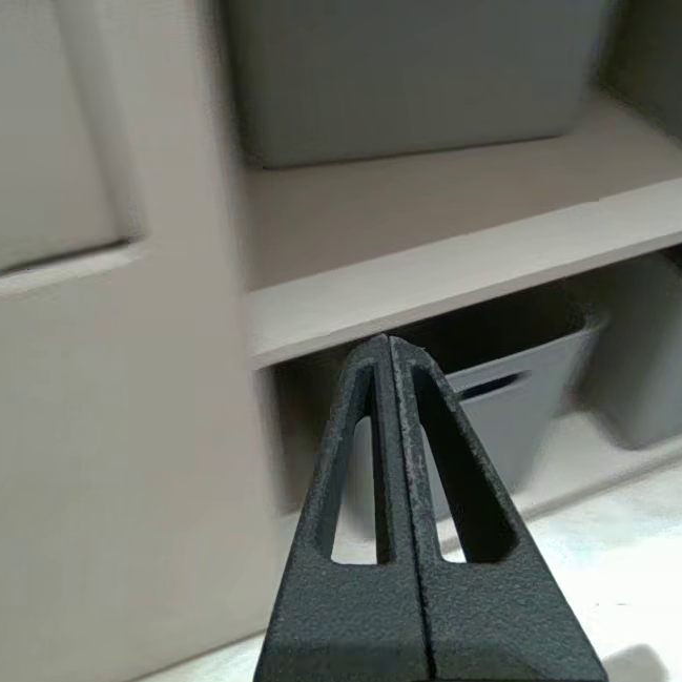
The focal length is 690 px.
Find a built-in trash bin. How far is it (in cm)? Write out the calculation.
Pixel: (369, 77)
Opposite edges: (233, 83), (584, 83)
Size in the image = 584 - 233 = 351 px
Physical size ~ 32.6 cm
Distance from the camera = focal length * physical size / size in the image = 690 * 32.6 / 351 = 64.1 cm
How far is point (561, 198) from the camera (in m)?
0.626
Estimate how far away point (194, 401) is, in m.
0.480
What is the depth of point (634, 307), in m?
0.792
